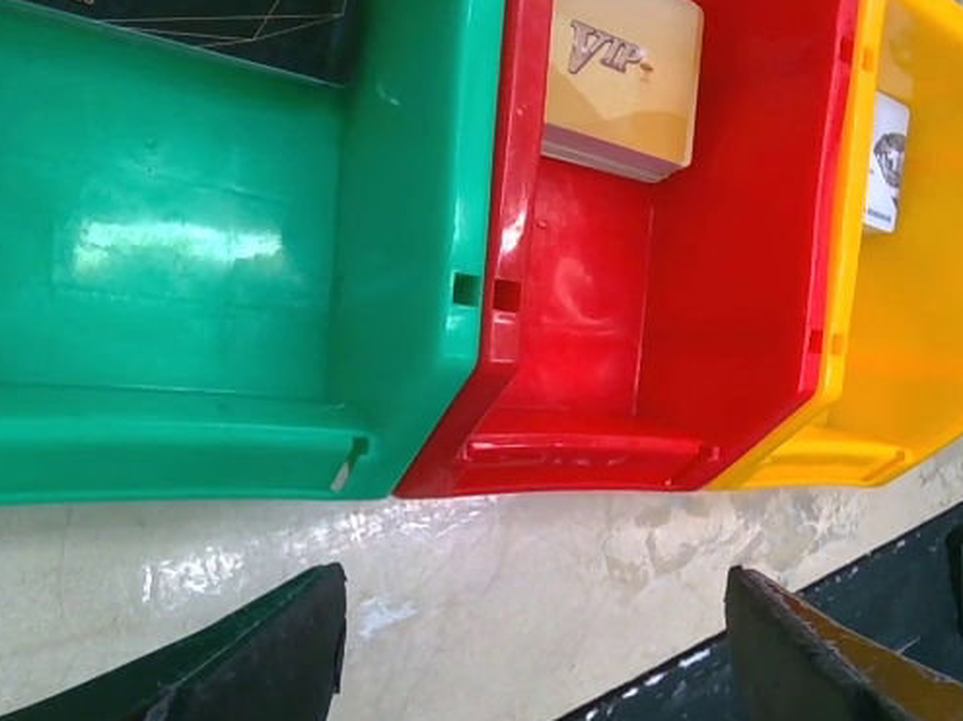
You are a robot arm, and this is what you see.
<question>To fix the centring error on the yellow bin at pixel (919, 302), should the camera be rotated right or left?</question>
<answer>Right.</answer>
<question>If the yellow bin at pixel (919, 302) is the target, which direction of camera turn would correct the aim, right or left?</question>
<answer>Right.</answer>
